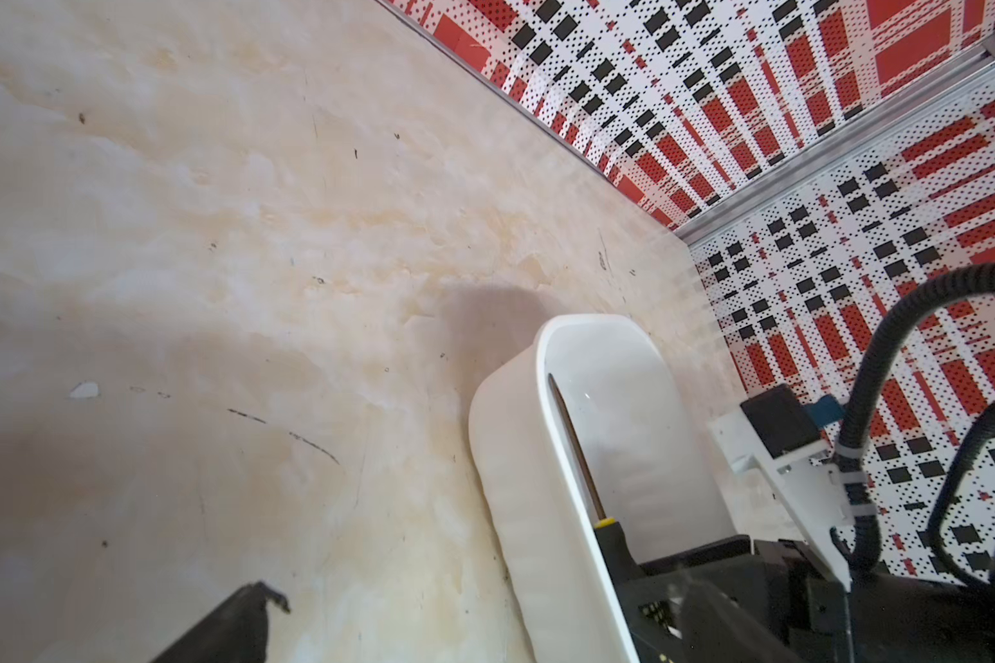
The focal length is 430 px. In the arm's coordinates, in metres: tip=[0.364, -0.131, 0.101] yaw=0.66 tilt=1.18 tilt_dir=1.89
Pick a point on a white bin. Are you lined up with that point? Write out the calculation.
White bin: at (656, 486)
Where the gripper would land if lowered straight down: (299, 639)
Offset right in the image ≈ 0.224 m
Offset up in the image ≈ 0.092 m
Image right, in the arm's axes = (cos(yaw), sin(yaw)) = (cos(0.66), sin(0.66)) = (0.790, 0.613)
Image up, in the arm's axes = (-sin(yaw), cos(yaw)) = (-0.613, 0.790)
Move = offset right × image right + offset up × image up = 0.224 × (0.790, 0.613) + 0.092 × (-0.613, 0.790) = (0.121, 0.210) m
Target = tip + move = (0.364, -0.131) + (0.121, 0.210) = (0.485, 0.079) m
Distance to move = √(0.121² + 0.210²) = 0.242 m
Lined up (within 0.02 m)? 0.242 ≥ 0.02, so no
